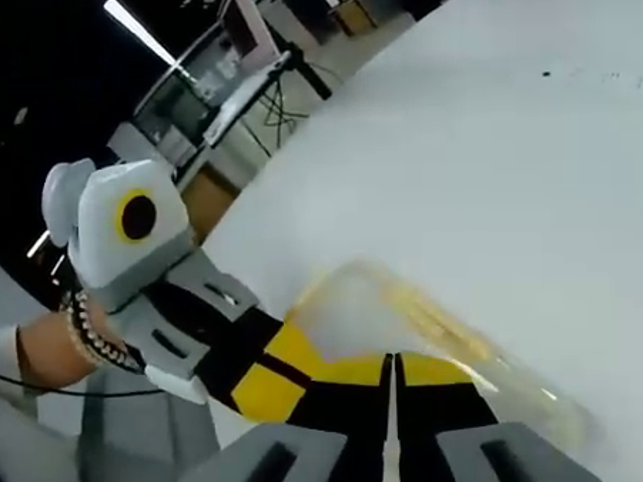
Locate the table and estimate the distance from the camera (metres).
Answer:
(603, 201), 0.144 metres

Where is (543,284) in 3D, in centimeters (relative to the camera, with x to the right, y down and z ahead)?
(14.3, 3.2, 15.7)

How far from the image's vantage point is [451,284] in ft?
0.69

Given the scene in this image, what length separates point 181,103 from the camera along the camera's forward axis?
4.24 m

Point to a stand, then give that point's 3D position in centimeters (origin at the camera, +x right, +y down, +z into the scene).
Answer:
(240, 23), at (-24.8, -55.2, 62.4)

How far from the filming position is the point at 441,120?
1.070 feet

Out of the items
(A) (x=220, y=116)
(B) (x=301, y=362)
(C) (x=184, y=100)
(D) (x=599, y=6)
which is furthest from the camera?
(C) (x=184, y=100)

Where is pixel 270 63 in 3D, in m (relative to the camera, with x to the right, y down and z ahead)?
(-0.143, -0.417, 0.631)

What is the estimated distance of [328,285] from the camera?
306 mm

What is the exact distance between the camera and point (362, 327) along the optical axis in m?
0.25

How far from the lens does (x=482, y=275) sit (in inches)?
7.66

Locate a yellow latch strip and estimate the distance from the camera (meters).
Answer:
(468,337), 0.179 meters

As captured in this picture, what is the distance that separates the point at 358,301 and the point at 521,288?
0.14 meters

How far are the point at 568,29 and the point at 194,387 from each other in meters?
0.57

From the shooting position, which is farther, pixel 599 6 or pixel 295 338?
pixel 599 6

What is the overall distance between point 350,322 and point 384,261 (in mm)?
64

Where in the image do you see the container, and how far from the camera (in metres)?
(397, 308), 0.234 metres

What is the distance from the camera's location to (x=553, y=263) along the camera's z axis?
158 mm

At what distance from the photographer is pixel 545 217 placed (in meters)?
0.18

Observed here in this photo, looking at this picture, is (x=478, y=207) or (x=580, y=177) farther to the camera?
(x=478, y=207)

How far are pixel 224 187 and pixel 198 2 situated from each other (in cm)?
403.6
